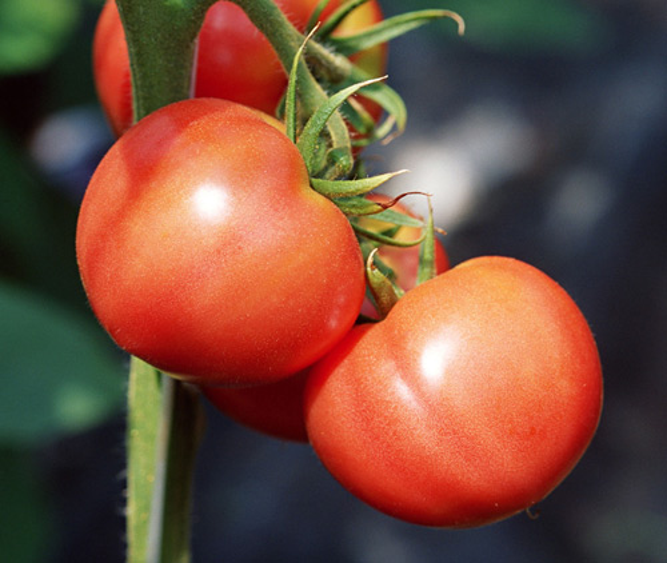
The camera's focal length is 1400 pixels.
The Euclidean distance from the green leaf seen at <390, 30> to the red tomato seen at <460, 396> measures ten centimetres.
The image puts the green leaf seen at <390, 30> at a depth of thirty-six centimetres.
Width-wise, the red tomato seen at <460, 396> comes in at seven centimetres.
